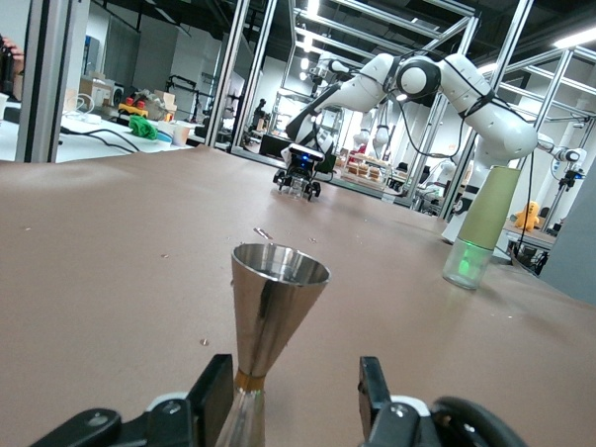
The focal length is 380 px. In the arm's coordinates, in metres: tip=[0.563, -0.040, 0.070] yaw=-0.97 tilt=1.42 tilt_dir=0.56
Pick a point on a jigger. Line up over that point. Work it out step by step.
Jigger: at (280, 266)
Going straight down, the gripper lands: below the image
Offset right in the image ≈ -0.021 m
Offset up in the image ≈ 0.049 m
Image right, in the arm's axes = (cos(yaw), sin(yaw)) = (cos(-0.97), sin(-0.97)) = (0.565, -0.825)
Image up, in the arm's axes = (-sin(yaw), cos(yaw)) = (0.825, 0.565)
Move = offset right · image right + offset up · image up = -0.021 · (0.565, -0.825) + 0.049 · (0.825, 0.565) = (0.029, 0.045) m
Target = tip + move = (0.563, -0.040) + (0.029, 0.045) = (0.592, 0.005) m
Distance to move = √(0.029² + 0.045²) = 0.054 m
Lined up before moving (within 0.02 m)? 0.054 ≥ 0.02, so no
